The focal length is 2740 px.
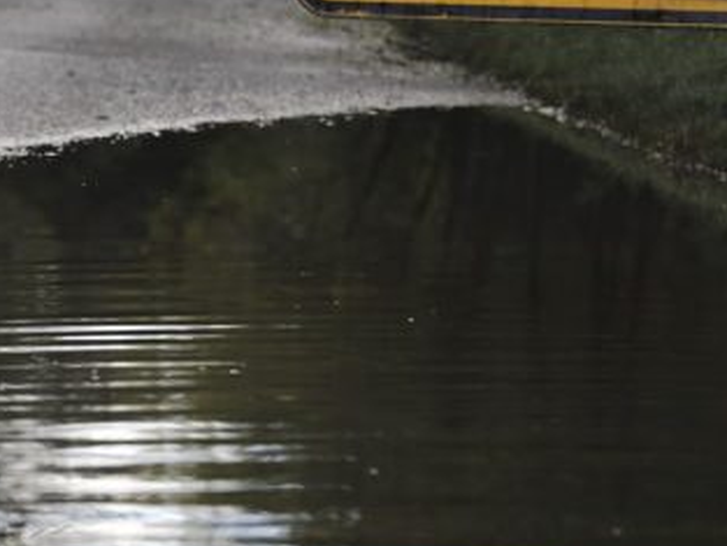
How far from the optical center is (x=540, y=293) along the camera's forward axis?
946 centimetres

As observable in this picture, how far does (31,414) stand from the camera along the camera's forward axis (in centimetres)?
709

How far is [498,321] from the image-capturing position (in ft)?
28.9

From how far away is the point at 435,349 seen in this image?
8.25 m

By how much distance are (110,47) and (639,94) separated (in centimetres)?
686

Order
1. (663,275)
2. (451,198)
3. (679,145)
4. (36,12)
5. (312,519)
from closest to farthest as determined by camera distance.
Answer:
(312,519)
(663,275)
(451,198)
(679,145)
(36,12)

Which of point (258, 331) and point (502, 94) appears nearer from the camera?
point (258, 331)

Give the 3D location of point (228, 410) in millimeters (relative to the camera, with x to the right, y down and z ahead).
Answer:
(-354, 361, 7225)

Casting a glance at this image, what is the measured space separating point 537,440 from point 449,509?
0.87 m

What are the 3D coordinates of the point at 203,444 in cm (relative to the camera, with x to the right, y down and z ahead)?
(-39, 42, 675)

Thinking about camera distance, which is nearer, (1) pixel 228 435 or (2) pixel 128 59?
(1) pixel 228 435

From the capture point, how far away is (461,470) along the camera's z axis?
6516 mm

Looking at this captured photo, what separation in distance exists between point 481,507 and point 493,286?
11.6 feet

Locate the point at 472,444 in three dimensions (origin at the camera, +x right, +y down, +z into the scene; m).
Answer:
(0.27, 0.42, 6.83)

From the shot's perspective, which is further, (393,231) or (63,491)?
(393,231)

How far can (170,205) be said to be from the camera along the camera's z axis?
38.8ft

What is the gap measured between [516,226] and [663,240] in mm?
666

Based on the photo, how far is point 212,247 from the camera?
10544mm

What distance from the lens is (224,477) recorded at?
20.9ft

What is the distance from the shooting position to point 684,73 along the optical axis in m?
16.7

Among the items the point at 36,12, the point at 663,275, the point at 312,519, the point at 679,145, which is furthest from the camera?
the point at 36,12

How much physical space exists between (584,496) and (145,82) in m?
12.8

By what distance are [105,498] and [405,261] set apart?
424 cm
